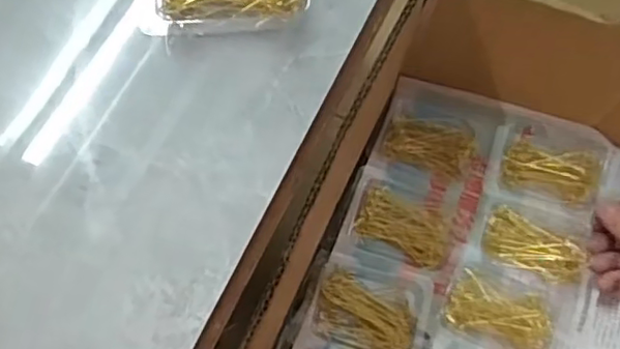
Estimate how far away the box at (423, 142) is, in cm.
54.6
